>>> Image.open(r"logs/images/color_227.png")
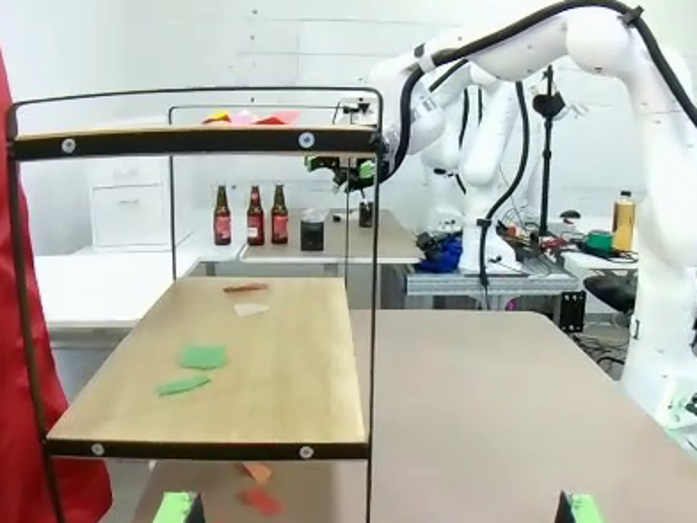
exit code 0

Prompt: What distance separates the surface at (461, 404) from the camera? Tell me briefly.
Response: Close to 797 mm.

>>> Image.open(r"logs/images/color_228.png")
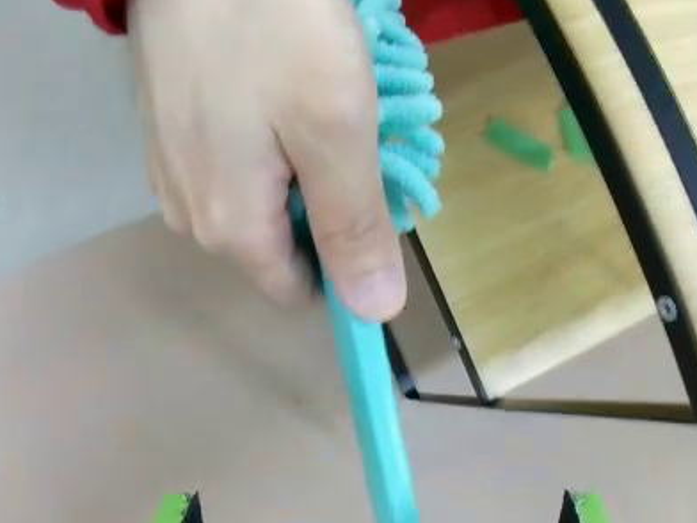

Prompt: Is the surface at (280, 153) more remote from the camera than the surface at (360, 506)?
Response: nope

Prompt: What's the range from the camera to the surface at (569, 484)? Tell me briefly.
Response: The depth is 505 mm.

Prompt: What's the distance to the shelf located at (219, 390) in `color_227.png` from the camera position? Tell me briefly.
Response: 440 mm, roughly.

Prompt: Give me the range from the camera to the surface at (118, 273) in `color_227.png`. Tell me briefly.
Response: I'd say 1482 mm.

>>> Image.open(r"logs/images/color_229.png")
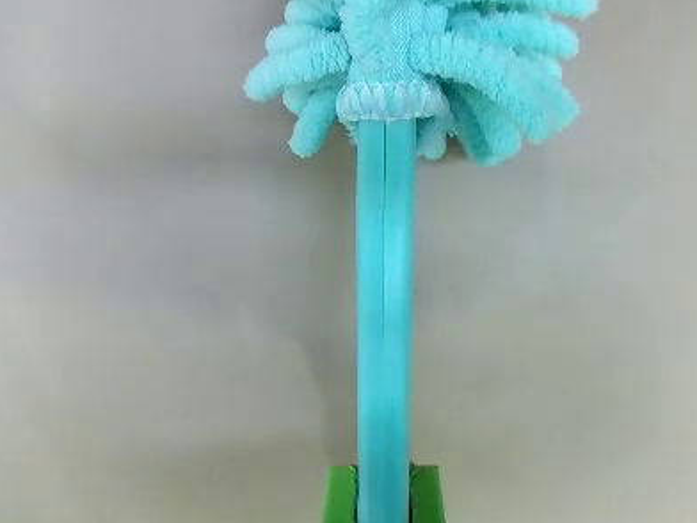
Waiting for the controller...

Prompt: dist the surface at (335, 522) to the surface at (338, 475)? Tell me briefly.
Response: Looks like 13 mm.

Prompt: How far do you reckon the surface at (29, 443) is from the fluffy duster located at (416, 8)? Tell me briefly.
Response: Close to 178 mm.

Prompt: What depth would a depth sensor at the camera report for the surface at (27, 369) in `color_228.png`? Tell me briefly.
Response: The camera is 443 mm from the surface at (27, 369) in `color_228.png`.

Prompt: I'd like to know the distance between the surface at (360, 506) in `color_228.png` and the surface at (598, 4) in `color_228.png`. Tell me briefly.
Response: roughly 404 mm

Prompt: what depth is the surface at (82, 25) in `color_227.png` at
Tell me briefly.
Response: I'd estimate 2746 mm.

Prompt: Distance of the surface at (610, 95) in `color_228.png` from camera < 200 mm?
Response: yep

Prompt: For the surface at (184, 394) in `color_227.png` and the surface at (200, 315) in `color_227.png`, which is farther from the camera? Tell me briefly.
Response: The surface at (200, 315) in `color_227.png` is deeper.

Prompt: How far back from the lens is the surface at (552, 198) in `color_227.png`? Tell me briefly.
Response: I'd estimate 3580 mm.

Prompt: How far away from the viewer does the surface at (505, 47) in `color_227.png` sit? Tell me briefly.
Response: Roughly 1019 mm from the viewpoint.

